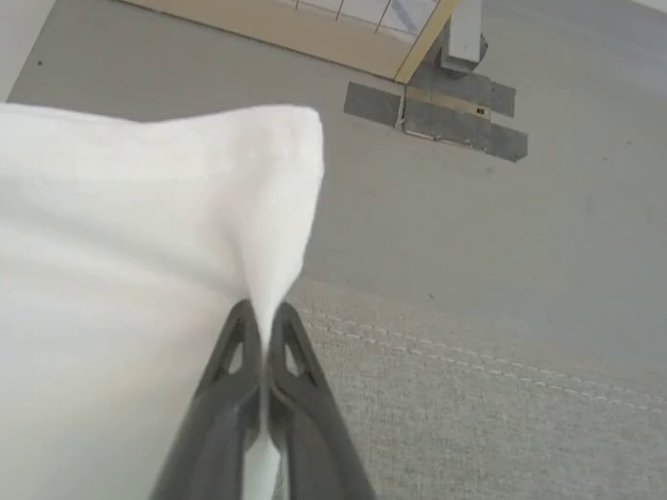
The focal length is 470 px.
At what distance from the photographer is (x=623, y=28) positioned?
0.81m

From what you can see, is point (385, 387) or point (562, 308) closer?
point (385, 387)

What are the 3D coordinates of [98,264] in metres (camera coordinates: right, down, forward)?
(-0.072, 0.004, 0.132)

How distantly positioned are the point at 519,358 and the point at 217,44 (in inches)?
22.17

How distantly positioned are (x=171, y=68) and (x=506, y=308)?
1.670ft

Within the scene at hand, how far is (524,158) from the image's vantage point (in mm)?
672

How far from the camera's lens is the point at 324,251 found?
549 mm

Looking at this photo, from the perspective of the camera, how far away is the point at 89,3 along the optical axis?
574mm

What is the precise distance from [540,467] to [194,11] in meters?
0.62

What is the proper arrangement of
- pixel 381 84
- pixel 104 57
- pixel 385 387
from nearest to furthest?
1. pixel 385 387
2. pixel 104 57
3. pixel 381 84

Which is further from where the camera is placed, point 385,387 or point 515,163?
point 515,163

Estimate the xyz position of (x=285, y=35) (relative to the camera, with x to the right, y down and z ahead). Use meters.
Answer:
(-0.062, -0.276, 0.603)

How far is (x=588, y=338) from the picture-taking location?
604 millimetres

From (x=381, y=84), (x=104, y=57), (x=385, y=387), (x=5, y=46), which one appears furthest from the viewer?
(x=381, y=84)

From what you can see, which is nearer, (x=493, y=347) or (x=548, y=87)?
(x=493, y=347)

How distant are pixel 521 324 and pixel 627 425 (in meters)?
0.41

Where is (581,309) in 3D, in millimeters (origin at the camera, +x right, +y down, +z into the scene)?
(295, 74, 616)

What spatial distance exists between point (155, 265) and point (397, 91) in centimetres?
57.6

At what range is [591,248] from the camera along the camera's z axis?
2.140 feet

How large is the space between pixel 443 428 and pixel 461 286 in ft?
1.43

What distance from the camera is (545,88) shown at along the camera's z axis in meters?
0.72

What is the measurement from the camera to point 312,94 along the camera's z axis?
0.61 m

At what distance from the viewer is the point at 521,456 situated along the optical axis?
16.4 cm
